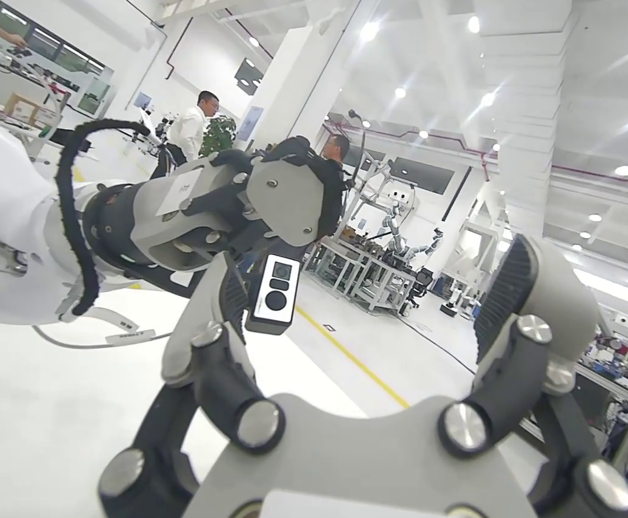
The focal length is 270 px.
### distance from camera to the spot at (82,2)? Measure in feet.
~18.1 ft

### What's the camera's distance to the spot at (213,228)? Measure in feet.
~0.5 ft

### Which has the larger distance to the camera, the spot at (444,44) or the spot at (556,46)?
the spot at (444,44)

### What distance separates the spot at (351,92) from the spot at (444,44)? Measure in feet.
~8.2 ft

### need distance the spot at (556,46) to the spot at (169,25)
Measure in feet.
~24.1 ft

### Has the spot at (291,119) got more than 7 ft of space between it and the camera?
yes

### Find the depth of the spot at (351,92). Measure in feet.
~19.2 ft

